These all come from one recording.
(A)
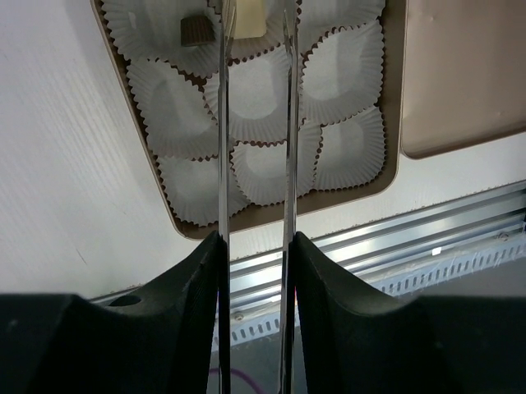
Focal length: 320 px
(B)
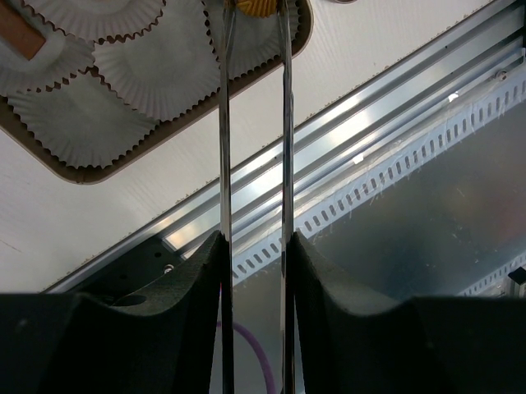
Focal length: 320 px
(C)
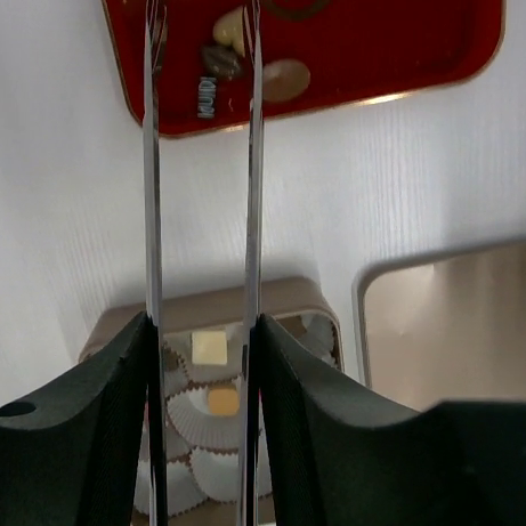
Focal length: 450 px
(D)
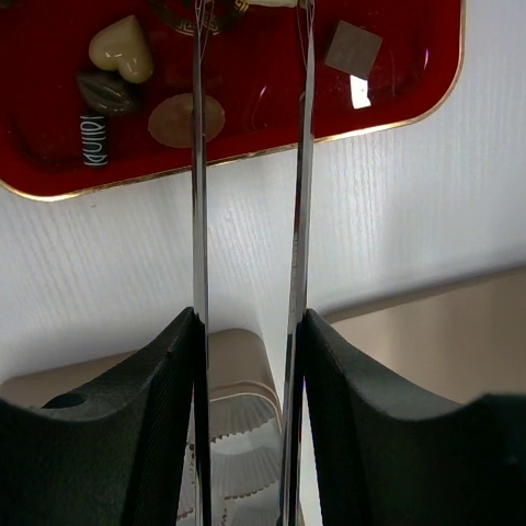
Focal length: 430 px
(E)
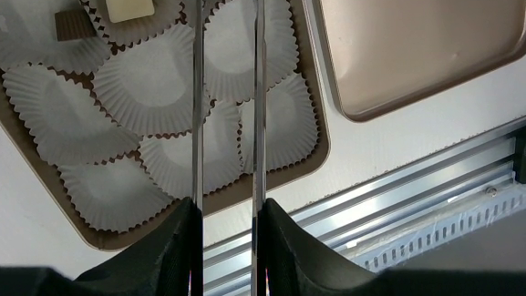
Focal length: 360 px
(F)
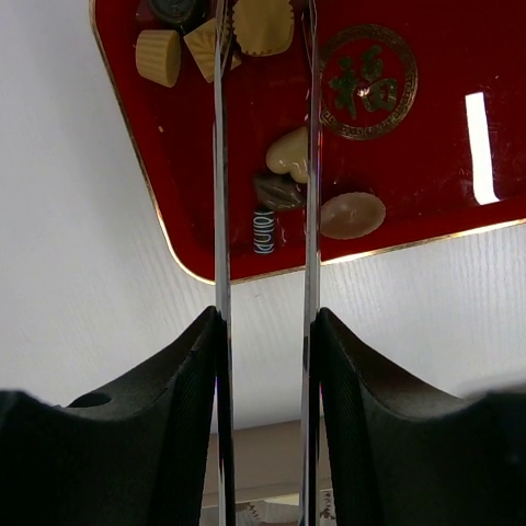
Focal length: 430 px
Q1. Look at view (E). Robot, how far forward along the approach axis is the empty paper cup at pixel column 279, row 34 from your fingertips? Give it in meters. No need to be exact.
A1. 0.14

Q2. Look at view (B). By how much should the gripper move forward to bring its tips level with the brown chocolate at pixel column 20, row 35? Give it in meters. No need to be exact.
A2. 0.11

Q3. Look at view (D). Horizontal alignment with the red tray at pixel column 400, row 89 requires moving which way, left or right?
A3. right

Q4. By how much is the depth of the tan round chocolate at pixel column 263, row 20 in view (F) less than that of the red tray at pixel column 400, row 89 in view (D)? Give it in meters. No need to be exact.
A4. 0.03

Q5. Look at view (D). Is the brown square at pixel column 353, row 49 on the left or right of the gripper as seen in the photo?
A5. right

